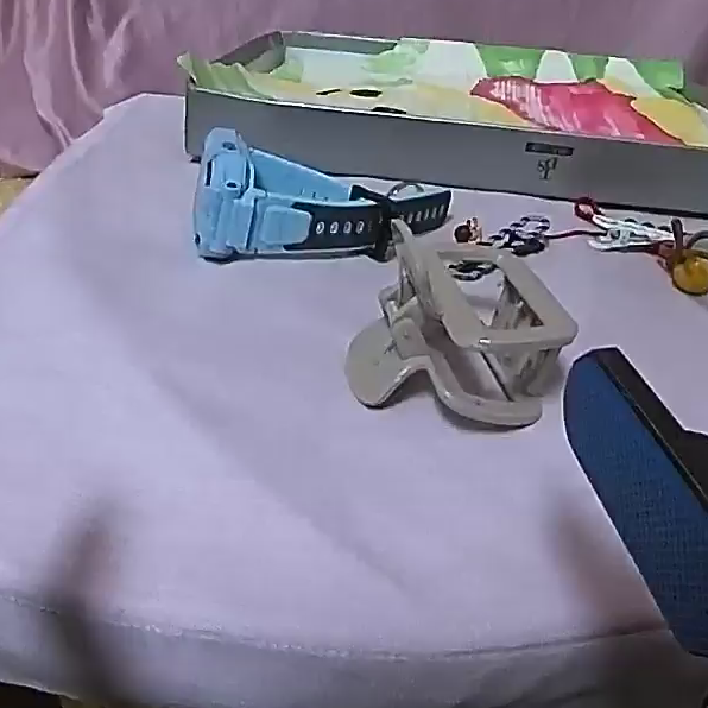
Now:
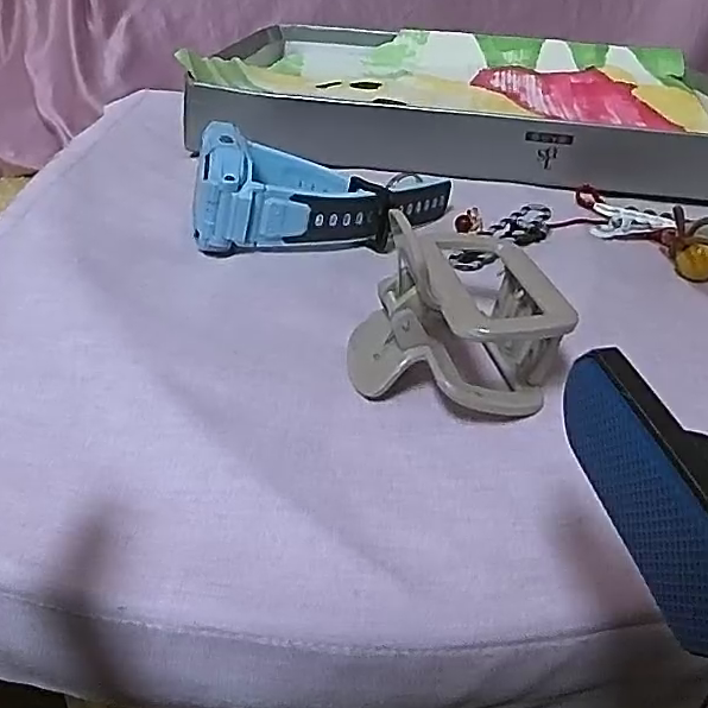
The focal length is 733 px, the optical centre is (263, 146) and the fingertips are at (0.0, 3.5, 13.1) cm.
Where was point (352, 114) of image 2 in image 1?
[353, 122]
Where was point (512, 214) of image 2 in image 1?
[511, 224]
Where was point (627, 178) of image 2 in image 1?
[626, 190]
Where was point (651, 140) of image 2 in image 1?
[649, 153]
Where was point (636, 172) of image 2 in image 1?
[634, 185]
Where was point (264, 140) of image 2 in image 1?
[266, 147]
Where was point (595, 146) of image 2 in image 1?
[594, 158]
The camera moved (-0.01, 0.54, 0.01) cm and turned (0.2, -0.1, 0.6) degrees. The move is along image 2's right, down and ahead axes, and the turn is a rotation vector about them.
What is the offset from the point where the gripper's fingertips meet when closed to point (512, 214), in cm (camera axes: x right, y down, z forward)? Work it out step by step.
Same point in image 1: (511, 224)
Lens distortion: too large to triangulate
Depth by eye: about 29.4 cm
Right of the camera: about 10.5 cm
Down from the camera: about 2.9 cm
From the fingertips = (right, down, depth) - fingertips = (10.5, 2.9, 29.4) - (0.0, 3.5, 13.1) = (10.5, -0.6, 16.3) cm
If I closed now, would that point be between the fingertips? no
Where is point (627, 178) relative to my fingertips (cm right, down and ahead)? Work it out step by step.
Same point in image 1: (626, 190)
Lens distortion: too large to triangulate
Depth by eye: about 32.6 cm
Right of the camera: about 17.8 cm
Down from the camera: about 1.6 cm
From the fingertips = (right, down, depth) - fingertips = (17.8, 1.6, 32.6) - (0.0, 3.5, 13.1) = (17.8, -1.9, 19.5) cm
If I closed now, would that point be between the fingertips? no
